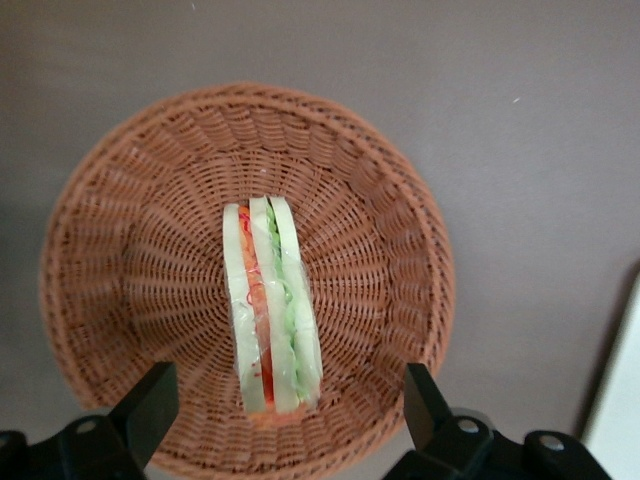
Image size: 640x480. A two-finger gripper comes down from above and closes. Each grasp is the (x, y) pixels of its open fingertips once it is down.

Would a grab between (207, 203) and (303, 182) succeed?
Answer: No

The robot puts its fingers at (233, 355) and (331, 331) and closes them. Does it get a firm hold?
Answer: Yes

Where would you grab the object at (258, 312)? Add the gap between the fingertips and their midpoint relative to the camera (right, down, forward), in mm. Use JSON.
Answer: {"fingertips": [[225, 334], [332, 308]], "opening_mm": 68, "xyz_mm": [-27, 46, 235]}

